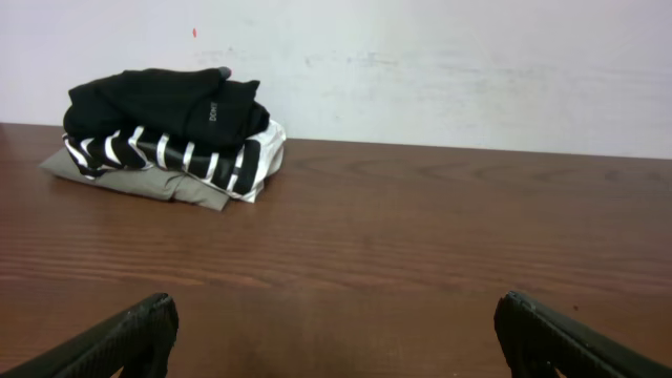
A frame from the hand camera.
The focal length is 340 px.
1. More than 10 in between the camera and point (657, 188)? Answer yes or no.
yes
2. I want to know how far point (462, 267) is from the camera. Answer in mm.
Roughly 360 mm from the viewpoint.
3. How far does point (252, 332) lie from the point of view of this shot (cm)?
Somewhere near 27.6 cm.
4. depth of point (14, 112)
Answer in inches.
Roughly 22.7 in from the viewpoint.
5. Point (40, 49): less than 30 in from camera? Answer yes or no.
yes
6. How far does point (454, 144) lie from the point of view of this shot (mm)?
About 633 mm.
